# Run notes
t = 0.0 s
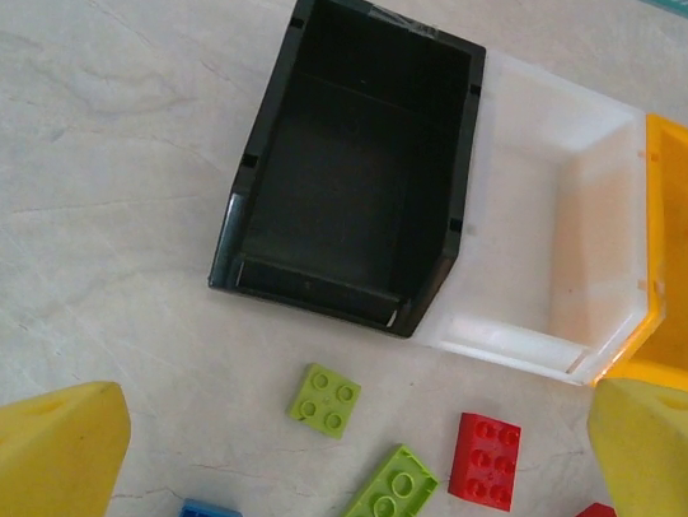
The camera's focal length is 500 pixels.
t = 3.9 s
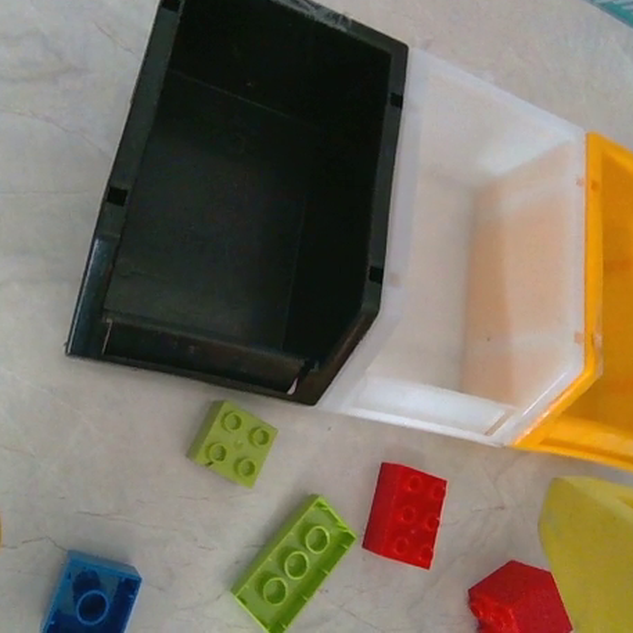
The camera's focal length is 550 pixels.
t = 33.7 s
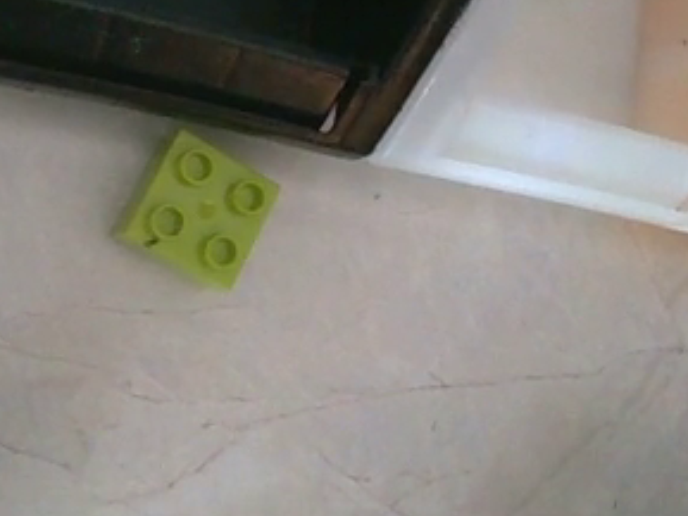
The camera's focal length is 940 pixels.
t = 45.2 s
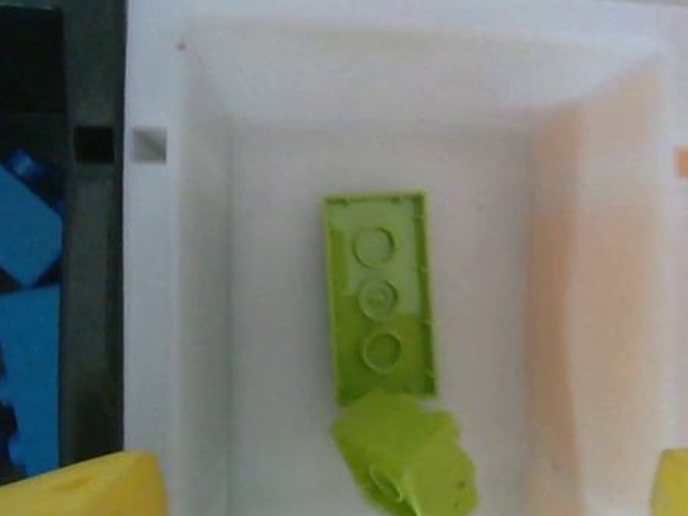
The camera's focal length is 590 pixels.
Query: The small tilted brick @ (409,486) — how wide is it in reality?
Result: 4.6 centimeters
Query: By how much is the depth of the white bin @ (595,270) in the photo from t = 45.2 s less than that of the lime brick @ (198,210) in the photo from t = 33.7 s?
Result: 8.3 centimeters
